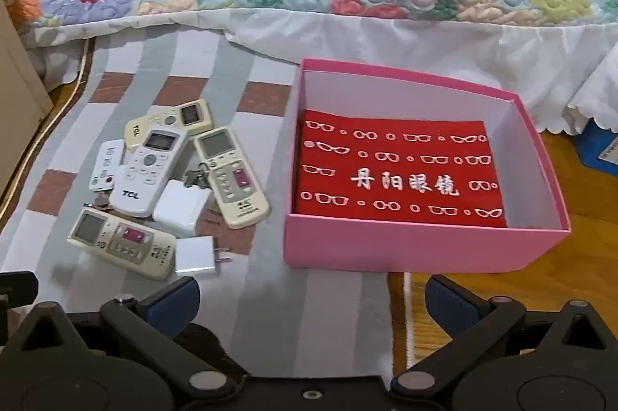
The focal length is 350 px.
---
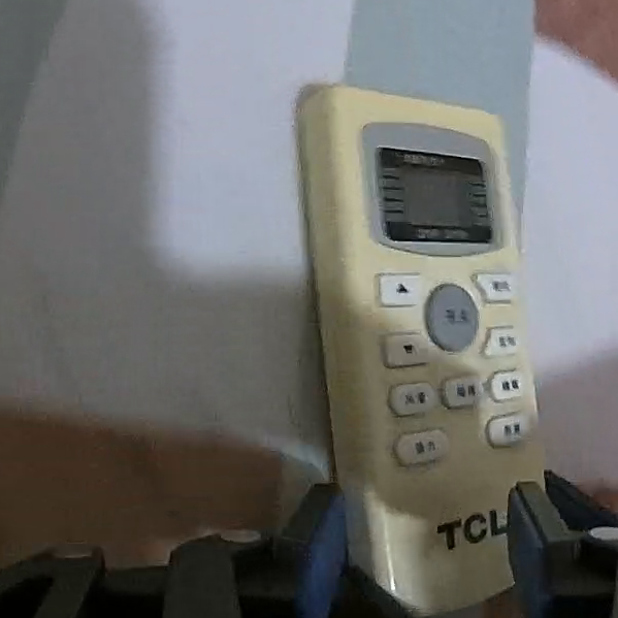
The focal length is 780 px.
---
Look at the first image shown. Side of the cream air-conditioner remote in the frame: left.
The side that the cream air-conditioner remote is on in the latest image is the right.
